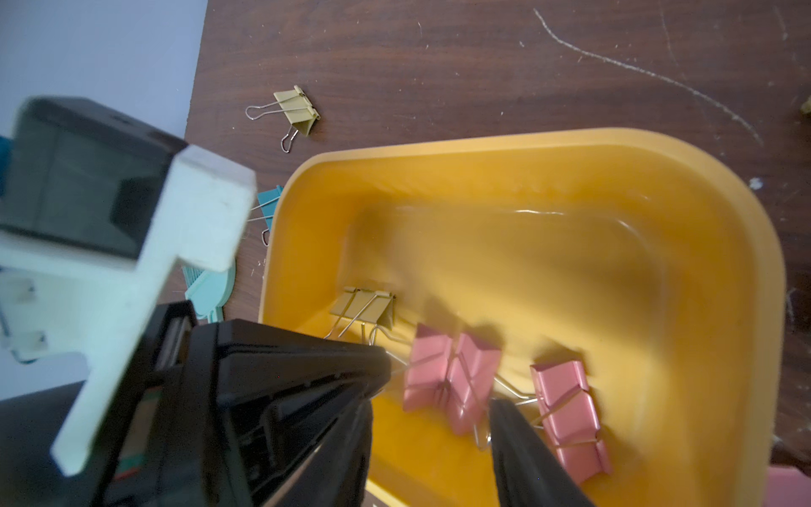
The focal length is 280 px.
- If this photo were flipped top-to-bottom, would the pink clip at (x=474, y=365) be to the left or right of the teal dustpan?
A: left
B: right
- B: right
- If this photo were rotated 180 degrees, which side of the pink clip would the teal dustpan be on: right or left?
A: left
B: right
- B: right
